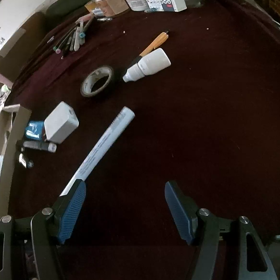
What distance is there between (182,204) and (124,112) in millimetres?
120

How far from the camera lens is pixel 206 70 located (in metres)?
0.16

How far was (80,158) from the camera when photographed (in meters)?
0.18

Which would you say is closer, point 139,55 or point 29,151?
point 139,55

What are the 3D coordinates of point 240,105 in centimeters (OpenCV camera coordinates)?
(11.2, -3.9, 13.4)

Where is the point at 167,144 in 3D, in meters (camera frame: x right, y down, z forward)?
(0.029, 0.004, 0.151)

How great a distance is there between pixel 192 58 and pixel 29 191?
345mm

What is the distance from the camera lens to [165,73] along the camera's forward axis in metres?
0.18

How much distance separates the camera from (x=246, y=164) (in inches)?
4.60

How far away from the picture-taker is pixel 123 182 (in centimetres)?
15.5

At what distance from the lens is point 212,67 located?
6.25 inches

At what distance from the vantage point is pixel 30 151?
0.23 m

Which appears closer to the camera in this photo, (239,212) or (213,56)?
(239,212)

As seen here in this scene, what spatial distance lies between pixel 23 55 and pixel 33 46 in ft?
0.64

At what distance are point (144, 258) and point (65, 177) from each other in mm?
148

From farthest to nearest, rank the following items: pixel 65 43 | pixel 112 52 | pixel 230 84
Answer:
pixel 65 43
pixel 112 52
pixel 230 84

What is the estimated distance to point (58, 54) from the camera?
0.33 m
